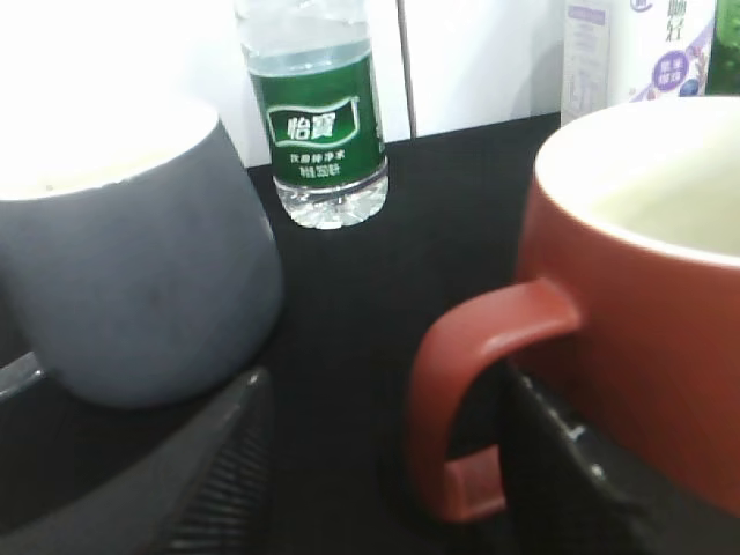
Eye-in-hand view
Question: What's the depth of the grey mug at 128,267 in this frame? Tell me briefly.
Answer: The grey mug at 128,267 sits about 161 mm away.

